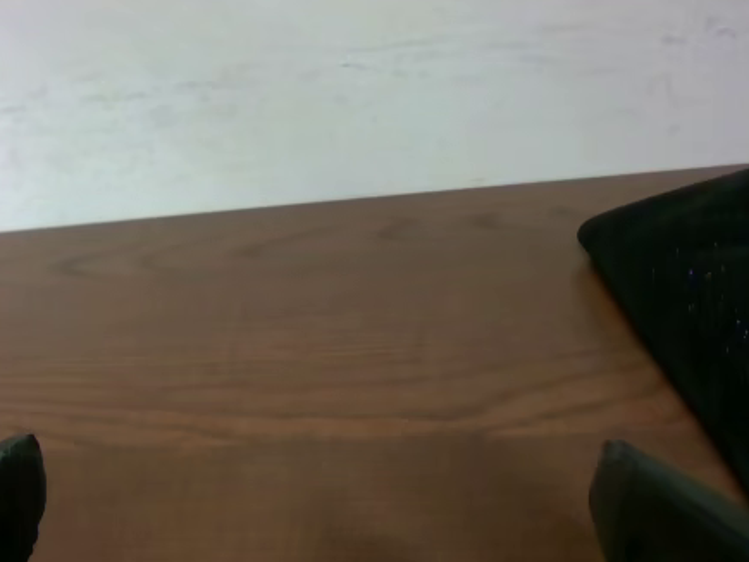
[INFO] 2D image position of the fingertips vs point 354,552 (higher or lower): higher
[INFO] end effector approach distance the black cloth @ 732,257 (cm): 23.4
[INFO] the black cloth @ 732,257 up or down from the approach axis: down
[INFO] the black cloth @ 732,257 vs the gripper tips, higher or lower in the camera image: higher
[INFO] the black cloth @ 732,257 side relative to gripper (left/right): right
